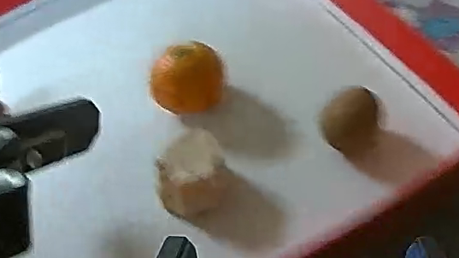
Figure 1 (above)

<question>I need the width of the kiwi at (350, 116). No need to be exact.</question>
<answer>1 inch</answer>
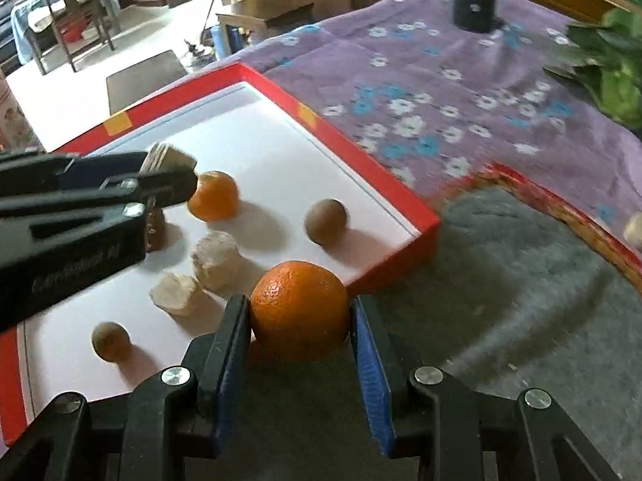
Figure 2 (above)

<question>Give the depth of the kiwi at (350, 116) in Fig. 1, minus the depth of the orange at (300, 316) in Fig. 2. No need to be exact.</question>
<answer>4 inches</answer>
